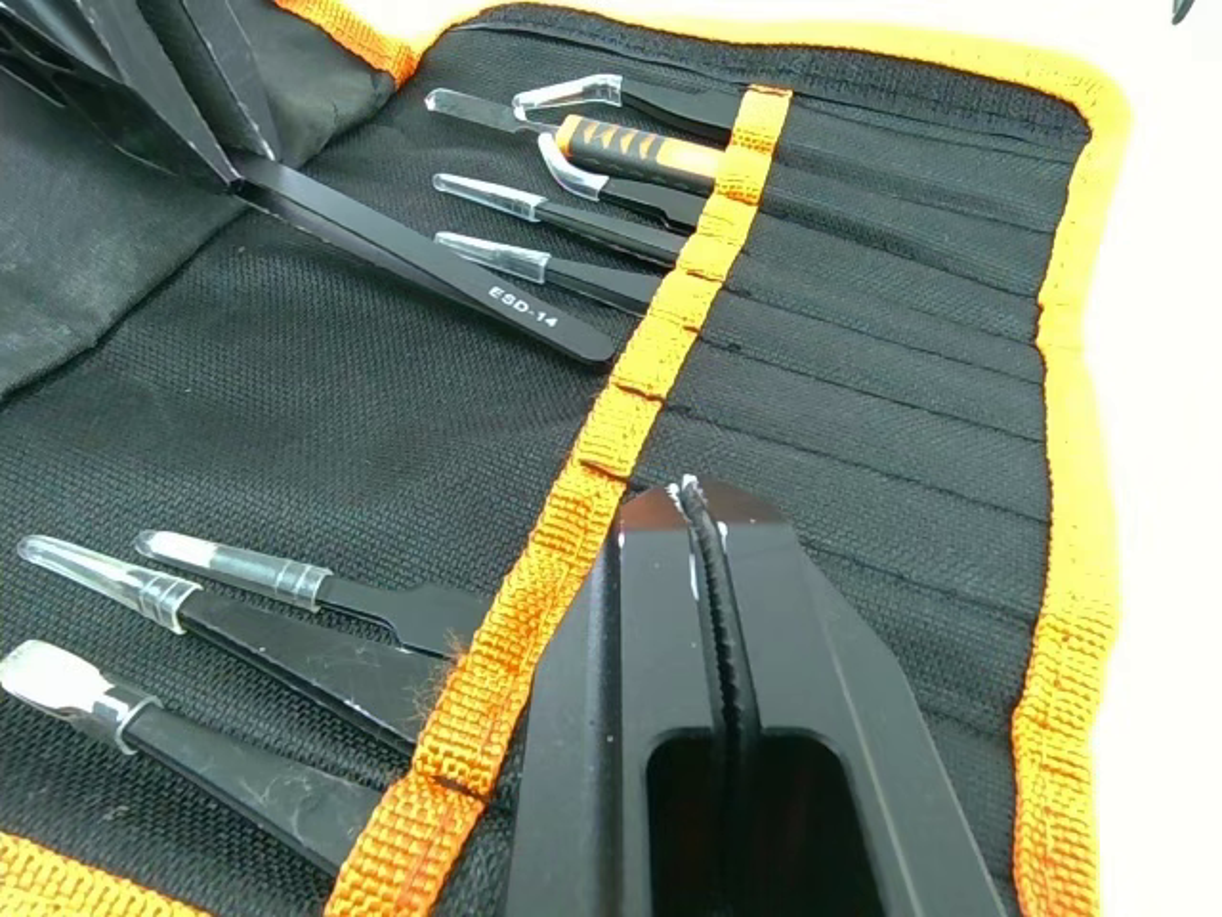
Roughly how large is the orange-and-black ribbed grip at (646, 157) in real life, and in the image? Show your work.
Actual span ≈ 3.7 cm
Endpoints: (556, 136), (714, 173)
Apparent span = √((714 - 556)² + (173 - 136)²) = 162 px
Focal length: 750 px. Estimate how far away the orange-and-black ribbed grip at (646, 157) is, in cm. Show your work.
Distance from the camera = focal length · actual span / apparent span = 750 · 3.7 / 162 = 17.1 cm
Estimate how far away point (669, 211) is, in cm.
15.9
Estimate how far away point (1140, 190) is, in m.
0.151
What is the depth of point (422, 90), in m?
0.186
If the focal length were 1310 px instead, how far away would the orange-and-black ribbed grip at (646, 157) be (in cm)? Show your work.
Distance from the camera = focal length · actual span / apparent span = 1310 · 3.7 / 162 = 29.9 cm
